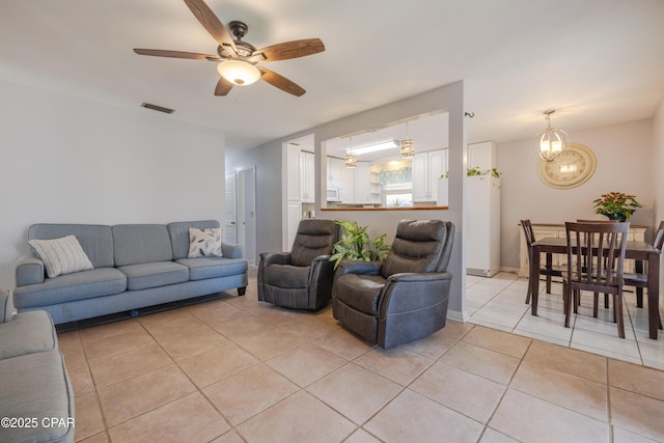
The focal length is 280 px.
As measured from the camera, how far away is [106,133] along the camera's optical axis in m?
3.53

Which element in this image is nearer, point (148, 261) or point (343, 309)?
point (343, 309)

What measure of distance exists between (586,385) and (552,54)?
2518 millimetres

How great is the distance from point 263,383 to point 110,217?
315 cm

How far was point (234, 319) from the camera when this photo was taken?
2.88 meters

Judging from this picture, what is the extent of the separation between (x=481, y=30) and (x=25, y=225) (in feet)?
15.5

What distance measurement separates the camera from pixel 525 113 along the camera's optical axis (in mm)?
3750

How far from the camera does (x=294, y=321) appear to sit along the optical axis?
2820 millimetres

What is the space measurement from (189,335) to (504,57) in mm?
3675

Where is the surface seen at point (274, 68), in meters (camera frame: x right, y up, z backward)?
(-0.54, 1.43, -2.62)

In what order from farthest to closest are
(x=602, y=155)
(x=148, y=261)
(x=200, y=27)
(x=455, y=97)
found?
(x=602, y=155) > (x=148, y=261) > (x=455, y=97) > (x=200, y=27)

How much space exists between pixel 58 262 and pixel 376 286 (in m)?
3.01

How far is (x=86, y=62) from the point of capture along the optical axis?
2.53 meters

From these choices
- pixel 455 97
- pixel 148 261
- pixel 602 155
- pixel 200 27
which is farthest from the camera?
pixel 602 155

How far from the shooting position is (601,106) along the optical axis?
349cm

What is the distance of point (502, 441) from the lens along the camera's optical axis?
4.41 ft

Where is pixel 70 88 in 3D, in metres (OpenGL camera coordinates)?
(-2.88, 1.46, -3.08)

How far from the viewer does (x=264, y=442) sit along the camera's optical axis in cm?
134

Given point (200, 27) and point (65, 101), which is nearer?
point (200, 27)

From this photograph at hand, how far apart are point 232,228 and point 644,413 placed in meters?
6.16

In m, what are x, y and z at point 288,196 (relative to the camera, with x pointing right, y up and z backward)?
(-0.78, 0.45, -5.10)

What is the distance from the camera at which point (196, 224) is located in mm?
4043

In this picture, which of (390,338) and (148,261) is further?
(148,261)
